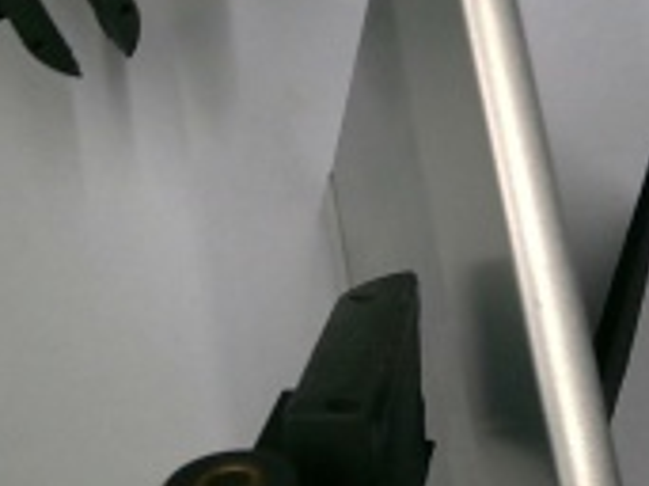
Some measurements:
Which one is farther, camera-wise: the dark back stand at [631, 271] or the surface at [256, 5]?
the surface at [256, 5]

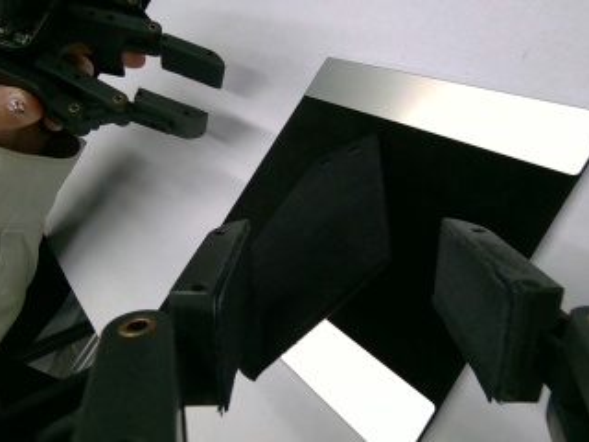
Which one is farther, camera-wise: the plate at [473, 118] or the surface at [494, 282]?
the plate at [473, 118]

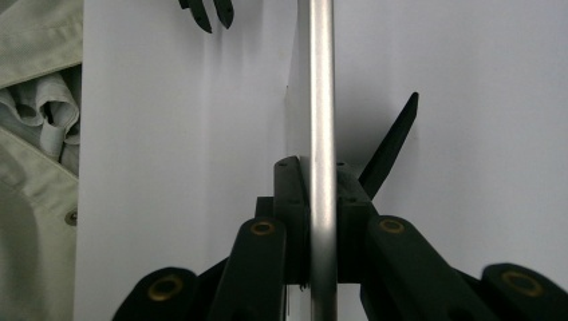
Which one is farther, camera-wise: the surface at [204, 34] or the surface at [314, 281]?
the surface at [204, 34]

